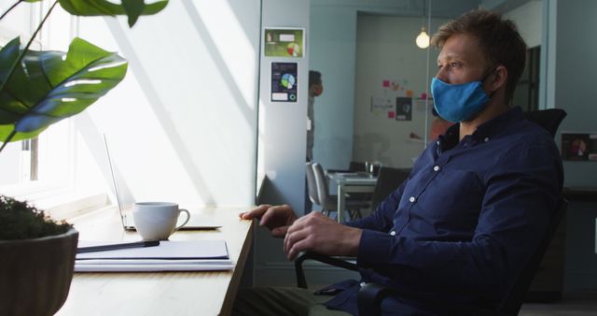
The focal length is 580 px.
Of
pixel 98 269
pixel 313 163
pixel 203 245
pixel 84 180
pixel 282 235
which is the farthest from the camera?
pixel 313 163

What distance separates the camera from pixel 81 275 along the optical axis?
928 mm

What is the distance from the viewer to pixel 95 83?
66cm

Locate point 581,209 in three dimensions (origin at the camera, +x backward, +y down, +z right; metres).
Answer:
(-4.16, 0.37, 2.05)

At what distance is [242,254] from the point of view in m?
1.18

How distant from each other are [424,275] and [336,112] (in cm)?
391

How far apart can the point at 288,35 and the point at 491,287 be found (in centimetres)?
253

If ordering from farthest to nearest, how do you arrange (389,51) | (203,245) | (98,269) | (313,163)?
(389,51)
(313,163)
(203,245)
(98,269)

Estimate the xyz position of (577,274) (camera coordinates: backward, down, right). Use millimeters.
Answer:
(-4207, 848, 2040)

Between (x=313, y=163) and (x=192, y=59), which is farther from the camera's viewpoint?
(x=313, y=163)

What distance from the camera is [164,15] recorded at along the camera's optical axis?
2113mm

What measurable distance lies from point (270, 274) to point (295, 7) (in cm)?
169

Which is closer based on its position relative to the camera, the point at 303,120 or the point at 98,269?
the point at 98,269

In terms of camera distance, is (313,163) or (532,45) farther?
(532,45)

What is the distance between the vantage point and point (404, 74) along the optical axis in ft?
17.4

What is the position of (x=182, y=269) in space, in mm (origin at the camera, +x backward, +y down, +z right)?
(-966, 187, -195)

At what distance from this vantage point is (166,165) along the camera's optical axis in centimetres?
211

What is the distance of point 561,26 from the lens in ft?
13.7

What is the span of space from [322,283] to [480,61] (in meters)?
2.46

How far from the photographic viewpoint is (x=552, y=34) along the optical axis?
4.23 meters

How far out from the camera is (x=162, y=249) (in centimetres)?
114

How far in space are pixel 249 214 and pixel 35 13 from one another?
3.28 feet

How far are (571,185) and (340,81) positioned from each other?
80.5 inches
